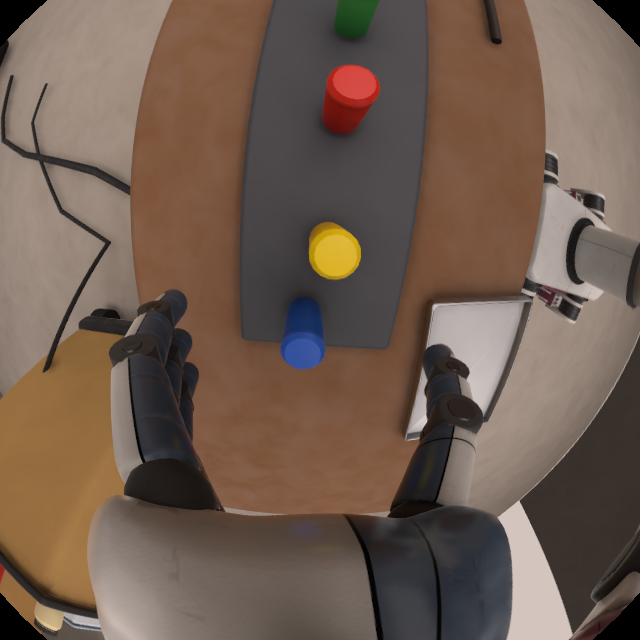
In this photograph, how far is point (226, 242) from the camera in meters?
0.181

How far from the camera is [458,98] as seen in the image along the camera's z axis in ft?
0.425

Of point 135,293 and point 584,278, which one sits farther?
point 135,293

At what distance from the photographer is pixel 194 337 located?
0.709ft

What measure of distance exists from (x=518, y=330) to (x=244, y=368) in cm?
29.6

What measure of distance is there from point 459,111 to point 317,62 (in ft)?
0.391

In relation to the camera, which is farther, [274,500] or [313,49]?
[274,500]

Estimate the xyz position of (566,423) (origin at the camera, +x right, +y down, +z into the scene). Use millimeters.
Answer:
(2947, 1237, 1811)

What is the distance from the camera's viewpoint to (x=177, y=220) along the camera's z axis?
6.70 inches

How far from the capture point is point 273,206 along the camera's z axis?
16.3 centimetres

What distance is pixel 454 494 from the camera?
0.168 feet

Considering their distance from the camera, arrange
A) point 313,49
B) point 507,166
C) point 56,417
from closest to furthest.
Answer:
point 313,49 → point 507,166 → point 56,417

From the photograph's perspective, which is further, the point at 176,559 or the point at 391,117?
the point at 391,117

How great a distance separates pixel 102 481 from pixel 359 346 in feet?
2.136

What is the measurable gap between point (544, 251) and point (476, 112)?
500mm

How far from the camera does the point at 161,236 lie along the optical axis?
17.5 cm

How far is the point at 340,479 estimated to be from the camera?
1.082 ft

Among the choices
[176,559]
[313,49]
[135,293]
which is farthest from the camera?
[135,293]

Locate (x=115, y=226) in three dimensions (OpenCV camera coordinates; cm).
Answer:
(-95.4, -43.6, 85.4)

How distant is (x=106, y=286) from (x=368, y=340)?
1387mm

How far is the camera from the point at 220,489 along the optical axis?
0.347 m

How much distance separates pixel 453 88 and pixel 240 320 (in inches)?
10.87

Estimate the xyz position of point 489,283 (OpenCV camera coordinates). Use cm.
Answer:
(16.2, -3.5, 20.3)
